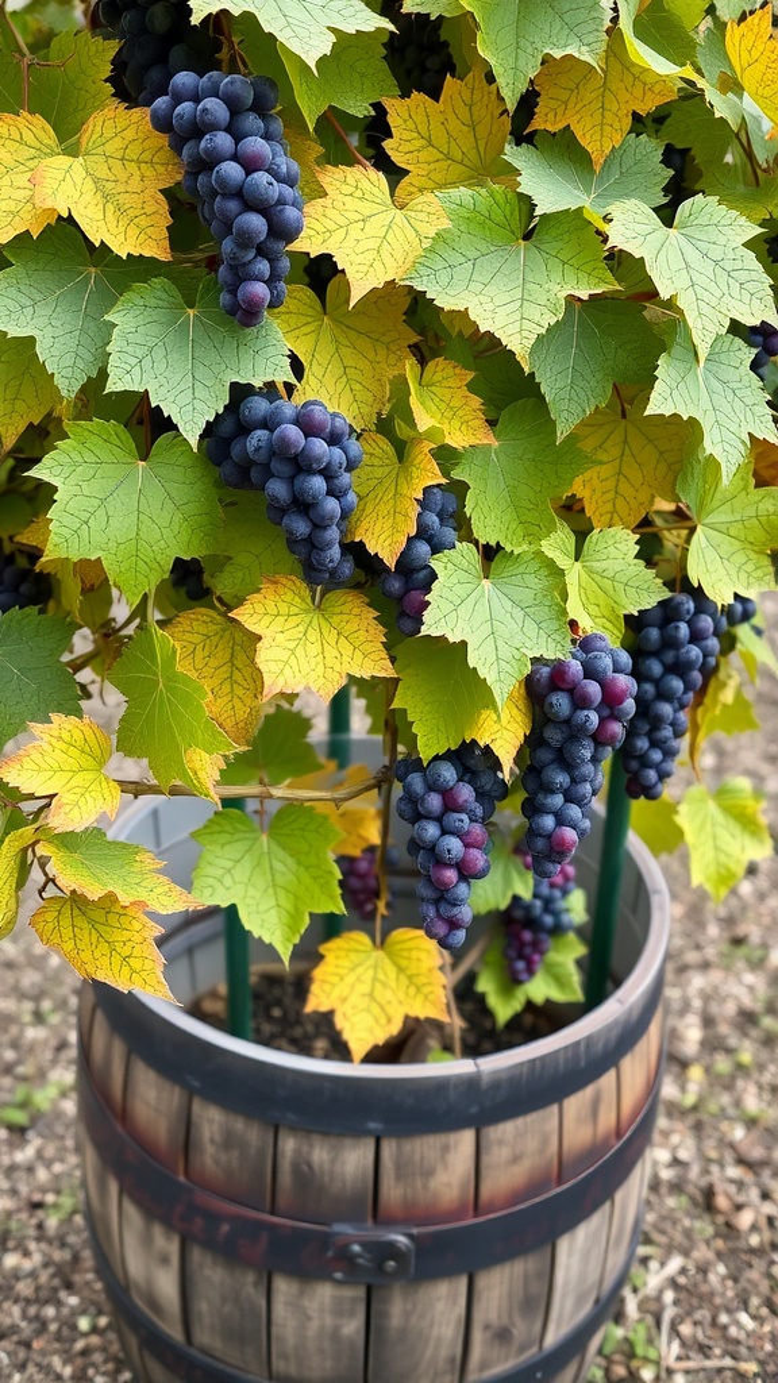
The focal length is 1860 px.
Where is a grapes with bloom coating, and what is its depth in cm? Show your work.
Position in the image: (572, 744)
Endpoints: (539, 877), (600, 634)
Apparent size = √((600 − 539)² + (877 − 634)²) = 251 px
Actual size ≈ 17.2 cm
Distance from the camera = focal length × actual size ÷ apparent size = 1860 × 17.2 ÷ 251 = 127.5 cm
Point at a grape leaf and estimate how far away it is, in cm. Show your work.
Position in the image: (509, 265)
Endpoints: (426, 249), (612, 282)
Apparent size = √((612 − 426)² + (282 − 249)²) = 189 px
Actual size ≈ 12.2 cm
Distance from the camera = focal length × actual size ÷ apparent size = 1860 × 12.2 ÷ 189 = 120.1 cm
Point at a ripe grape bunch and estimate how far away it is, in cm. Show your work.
Position in the image: (237, 180)
Endpoints: (210, 72), (262, 319)
Apparent size = √((262 − 210)² + (319 − 72)²) = 252 px
Actual size ≈ 15.3 cm
Distance from the camera = focal length × actual size ÷ apparent size = 1860 × 15.3 ÷ 252 = 112.9 cm
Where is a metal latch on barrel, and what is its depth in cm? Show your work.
Position in the image: (370, 1255)
Endpoints: (327, 1251), (413, 1260)
Apparent size = √((413 − 327)² + (1260 − 1251)²) = 86 px
Actual size ≈ 6.9 cm
Distance from the camera = focal length × actual size ÷ apparent size = 1860 × 6.9 ÷ 86 = 149.2 cm
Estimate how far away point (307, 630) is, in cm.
125.5
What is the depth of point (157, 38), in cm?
119.9
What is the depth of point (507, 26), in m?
1.177
